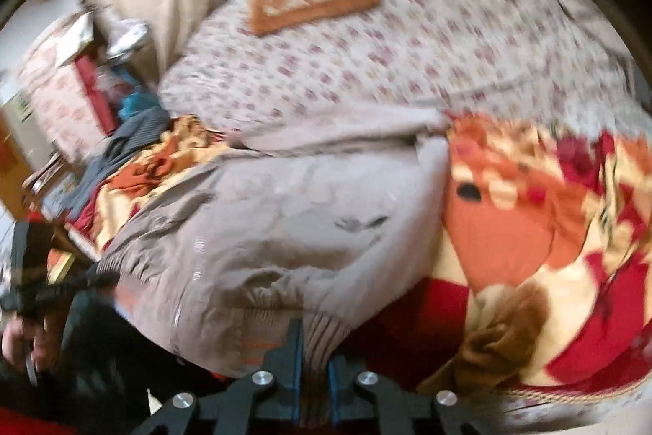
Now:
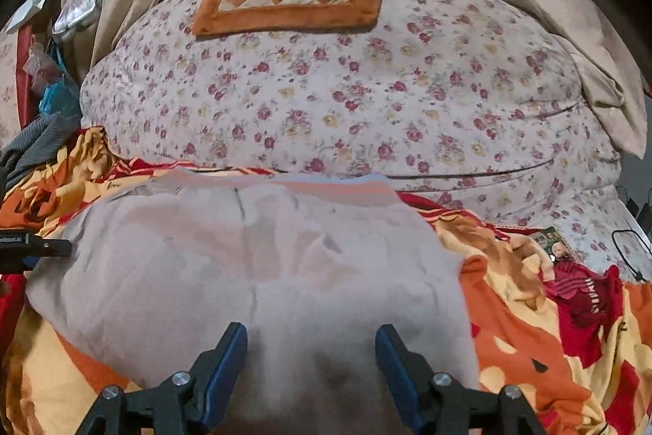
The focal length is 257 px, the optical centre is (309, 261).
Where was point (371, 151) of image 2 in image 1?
[405, 89]
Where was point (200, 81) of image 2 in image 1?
[270, 66]
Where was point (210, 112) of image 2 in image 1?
[285, 85]
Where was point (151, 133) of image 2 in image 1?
[241, 109]
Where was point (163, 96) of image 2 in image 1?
[242, 82]
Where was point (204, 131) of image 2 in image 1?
[285, 99]
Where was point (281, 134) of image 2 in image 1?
[341, 90]
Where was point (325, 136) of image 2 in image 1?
[371, 86]
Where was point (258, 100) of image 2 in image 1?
[318, 70]
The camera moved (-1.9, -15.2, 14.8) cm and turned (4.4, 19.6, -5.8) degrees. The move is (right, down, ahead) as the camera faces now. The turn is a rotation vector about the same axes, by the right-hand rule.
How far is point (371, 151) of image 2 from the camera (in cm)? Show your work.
Match in image 1: (405, 89)
Lens distortion: too large to triangulate
Estimated depth ~ 37.8 cm
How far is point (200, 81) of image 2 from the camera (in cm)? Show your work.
Match in image 1: (270, 66)
Lens distortion: too large to triangulate
Estimated depth ~ 41.0 cm
